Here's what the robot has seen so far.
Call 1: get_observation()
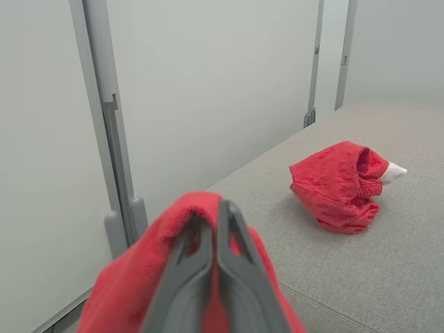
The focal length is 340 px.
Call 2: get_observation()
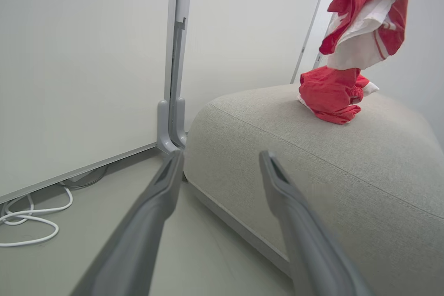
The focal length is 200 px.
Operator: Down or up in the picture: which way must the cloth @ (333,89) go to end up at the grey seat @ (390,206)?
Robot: Down.
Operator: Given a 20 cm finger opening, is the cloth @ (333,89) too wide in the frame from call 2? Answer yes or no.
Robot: No.
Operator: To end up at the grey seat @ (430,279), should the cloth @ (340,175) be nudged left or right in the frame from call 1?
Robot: Right.
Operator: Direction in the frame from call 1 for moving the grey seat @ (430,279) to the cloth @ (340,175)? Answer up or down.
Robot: Up.
